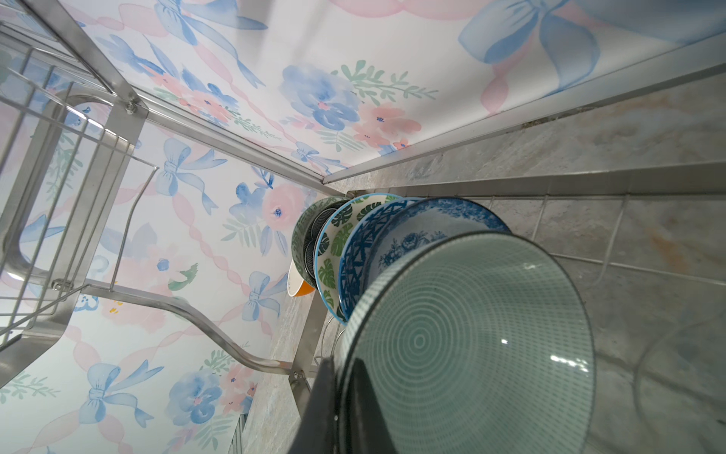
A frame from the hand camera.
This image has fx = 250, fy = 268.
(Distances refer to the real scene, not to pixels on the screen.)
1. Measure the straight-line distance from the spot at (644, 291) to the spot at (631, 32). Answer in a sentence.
In the real scene, the spot at (644, 291) and the spot at (631, 32) are separated by 17.4 cm, point to point.
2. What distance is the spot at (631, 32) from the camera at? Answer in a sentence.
The spot at (631, 32) is at a depth of 18.4 cm.
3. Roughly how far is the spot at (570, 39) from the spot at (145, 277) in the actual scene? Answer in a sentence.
The actual distance between the spot at (570, 39) and the spot at (145, 277) is close to 87.3 cm.
